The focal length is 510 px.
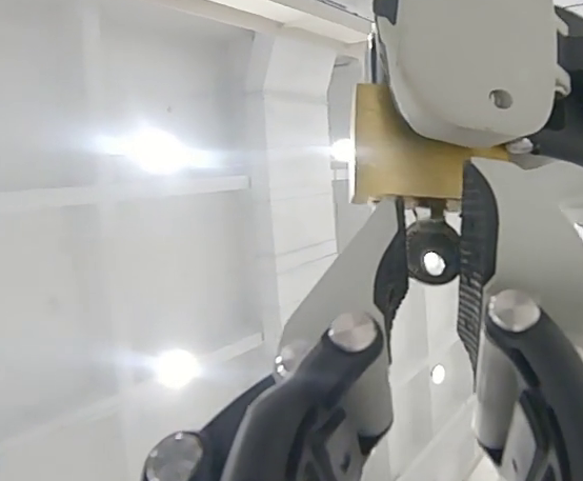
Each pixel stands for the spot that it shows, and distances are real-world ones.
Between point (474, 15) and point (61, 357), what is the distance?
148.96 inches

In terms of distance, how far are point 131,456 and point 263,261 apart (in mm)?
1580

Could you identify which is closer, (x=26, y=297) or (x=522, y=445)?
(x=522, y=445)

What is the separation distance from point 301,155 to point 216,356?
5.456 feet

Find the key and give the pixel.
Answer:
[428,256]

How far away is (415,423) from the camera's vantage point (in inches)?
206.83

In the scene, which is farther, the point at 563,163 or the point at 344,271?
the point at 563,163

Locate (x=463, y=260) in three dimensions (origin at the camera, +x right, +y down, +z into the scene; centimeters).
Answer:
(3.7, 0.4, 10.5)

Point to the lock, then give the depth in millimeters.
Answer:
(401,156), 127 millimeters

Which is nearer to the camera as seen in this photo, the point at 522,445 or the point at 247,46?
the point at 522,445

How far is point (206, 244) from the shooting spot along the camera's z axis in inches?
154.62

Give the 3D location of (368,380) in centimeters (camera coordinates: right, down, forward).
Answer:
(1.3, 2.3, 8.5)

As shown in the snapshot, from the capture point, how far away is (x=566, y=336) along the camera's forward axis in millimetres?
78

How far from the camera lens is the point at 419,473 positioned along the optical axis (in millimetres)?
5277

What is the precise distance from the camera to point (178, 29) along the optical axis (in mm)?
3654

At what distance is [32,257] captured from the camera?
3368mm

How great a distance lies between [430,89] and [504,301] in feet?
0.186

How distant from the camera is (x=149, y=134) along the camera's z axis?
3.624 m

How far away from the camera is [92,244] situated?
3543mm
